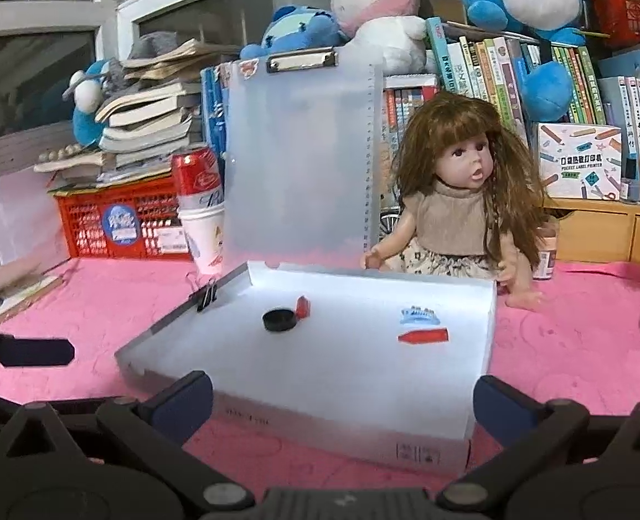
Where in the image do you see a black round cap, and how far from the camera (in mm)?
(280, 320), 408 mm

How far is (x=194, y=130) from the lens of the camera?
585mm

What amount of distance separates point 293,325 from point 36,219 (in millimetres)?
634

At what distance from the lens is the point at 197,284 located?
55.5 cm

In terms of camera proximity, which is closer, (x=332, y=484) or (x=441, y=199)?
(x=332, y=484)

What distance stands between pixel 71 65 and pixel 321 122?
2.232 feet

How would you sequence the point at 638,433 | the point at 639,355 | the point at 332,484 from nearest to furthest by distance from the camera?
the point at 638,433 < the point at 332,484 < the point at 639,355

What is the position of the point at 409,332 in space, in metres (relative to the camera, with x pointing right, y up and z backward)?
(0.082, -0.066, -0.366)

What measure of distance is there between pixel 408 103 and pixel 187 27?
1.972ft

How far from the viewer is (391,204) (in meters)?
0.505

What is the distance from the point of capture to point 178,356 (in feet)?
1.239

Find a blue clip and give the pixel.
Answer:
(419, 315)

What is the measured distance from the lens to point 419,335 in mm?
361

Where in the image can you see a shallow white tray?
(479,336)

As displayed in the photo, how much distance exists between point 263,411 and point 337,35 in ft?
1.799

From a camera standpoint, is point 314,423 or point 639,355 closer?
point 314,423

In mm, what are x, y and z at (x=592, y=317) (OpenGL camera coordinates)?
(282, -58, -359)

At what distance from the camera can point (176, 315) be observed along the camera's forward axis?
0.406m

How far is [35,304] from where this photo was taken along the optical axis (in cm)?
55.0

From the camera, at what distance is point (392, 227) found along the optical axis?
1.664 feet
